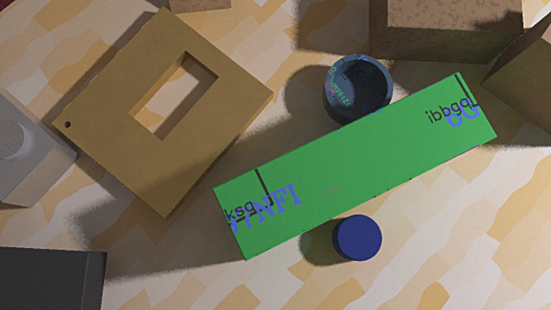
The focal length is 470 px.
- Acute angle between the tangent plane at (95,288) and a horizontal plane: 90 degrees
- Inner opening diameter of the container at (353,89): 0.047 metres
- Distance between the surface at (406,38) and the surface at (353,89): 0.060 metres
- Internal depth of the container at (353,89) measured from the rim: 0.023 metres
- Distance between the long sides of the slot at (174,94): 0.037 metres
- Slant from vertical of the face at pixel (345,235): 90 degrees
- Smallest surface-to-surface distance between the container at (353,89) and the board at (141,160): 0.041 metres
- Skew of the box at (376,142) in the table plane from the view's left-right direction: 26 degrees
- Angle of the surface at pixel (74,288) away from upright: 90 degrees
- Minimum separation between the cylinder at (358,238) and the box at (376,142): 0.004 metres
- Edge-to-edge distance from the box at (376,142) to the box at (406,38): 0.045 metres
